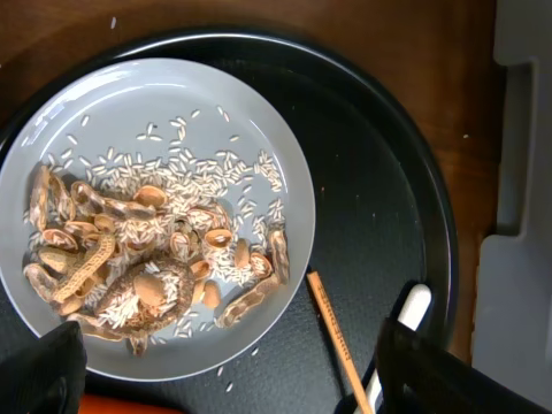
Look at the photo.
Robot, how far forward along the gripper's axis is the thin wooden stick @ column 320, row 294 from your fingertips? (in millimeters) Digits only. 146
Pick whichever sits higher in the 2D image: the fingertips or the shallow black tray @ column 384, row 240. the shallow black tray @ column 384, row 240
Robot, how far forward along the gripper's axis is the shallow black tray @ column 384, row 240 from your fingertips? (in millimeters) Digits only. 183
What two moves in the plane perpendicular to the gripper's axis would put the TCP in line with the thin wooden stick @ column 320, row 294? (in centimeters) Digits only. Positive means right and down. [6.3, 10.4]
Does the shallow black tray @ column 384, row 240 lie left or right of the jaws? right
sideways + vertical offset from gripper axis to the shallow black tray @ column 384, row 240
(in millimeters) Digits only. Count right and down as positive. [119, 81]
